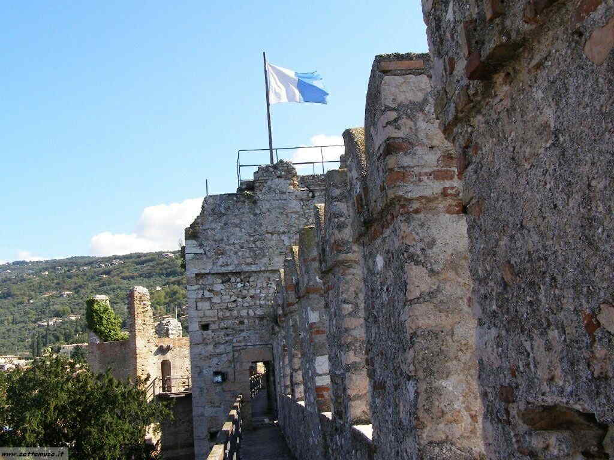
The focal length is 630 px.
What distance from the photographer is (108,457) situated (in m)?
12.6

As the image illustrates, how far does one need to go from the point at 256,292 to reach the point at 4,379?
20.1 feet

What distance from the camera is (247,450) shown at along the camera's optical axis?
11391mm

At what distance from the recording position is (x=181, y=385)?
27469 mm

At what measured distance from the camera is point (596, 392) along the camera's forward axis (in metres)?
1.58

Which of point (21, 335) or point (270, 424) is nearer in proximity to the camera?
point (270, 424)

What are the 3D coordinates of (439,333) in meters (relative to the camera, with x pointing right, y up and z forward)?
(0.65, -0.51, 3.14)

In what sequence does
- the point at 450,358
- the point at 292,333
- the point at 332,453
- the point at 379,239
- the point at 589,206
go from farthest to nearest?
the point at 292,333 → the point at 332,453 → the point at 379,239 → the point at 450,358 → the point at 589,206

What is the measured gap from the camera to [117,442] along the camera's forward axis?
1297 centimetres

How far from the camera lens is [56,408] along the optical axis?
516 inches

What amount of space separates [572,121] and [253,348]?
1429cm

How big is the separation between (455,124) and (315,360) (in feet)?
15.5

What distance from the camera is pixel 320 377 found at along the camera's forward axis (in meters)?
6.64

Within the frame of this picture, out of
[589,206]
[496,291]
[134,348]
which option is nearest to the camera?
[589,206]

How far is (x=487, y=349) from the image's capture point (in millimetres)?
2219

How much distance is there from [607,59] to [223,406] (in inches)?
579

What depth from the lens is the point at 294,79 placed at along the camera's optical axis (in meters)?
18.7

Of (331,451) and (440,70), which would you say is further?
(331,451)

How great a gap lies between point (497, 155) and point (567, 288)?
0.56 meters

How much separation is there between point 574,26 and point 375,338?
8.66 feet

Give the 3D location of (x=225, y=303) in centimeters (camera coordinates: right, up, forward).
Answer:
(-200, -181, 1552)

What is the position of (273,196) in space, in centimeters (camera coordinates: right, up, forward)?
(-85, 85, 1596)

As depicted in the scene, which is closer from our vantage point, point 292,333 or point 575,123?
point 575,123
